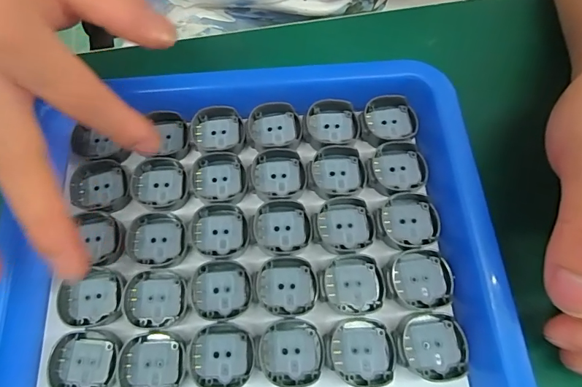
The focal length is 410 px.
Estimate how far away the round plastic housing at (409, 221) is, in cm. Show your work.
Endpoints: (379, 221), (439, 221)
True size ≈ 2.8 cm
Apparent size = 439 - 379 = 60 px
Distance from the camera = focal length × true size / apparent size = 410 × 2.8 / 60 = 19.1 cm
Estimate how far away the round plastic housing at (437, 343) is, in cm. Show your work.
Endpoints: (399, 347), (467, 347)
True size ≈ 2.8 cm
Apparent size = 467 - 399 = 68 px
Distance from the camera = focal length × true size / apparent size = 410 × 2.8 / 68 = 16.9 cm
